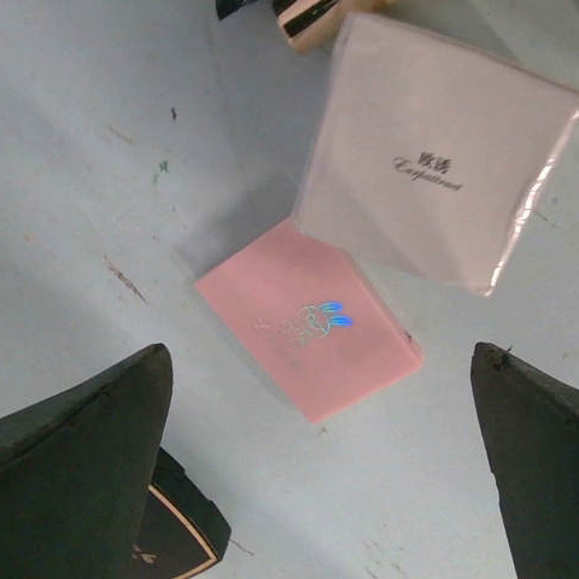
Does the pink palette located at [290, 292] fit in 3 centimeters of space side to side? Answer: no
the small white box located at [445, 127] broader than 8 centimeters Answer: no
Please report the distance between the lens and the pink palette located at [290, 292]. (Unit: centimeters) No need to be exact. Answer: 19 centimeters
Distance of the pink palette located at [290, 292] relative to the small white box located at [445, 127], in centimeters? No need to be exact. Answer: 9 centimeters
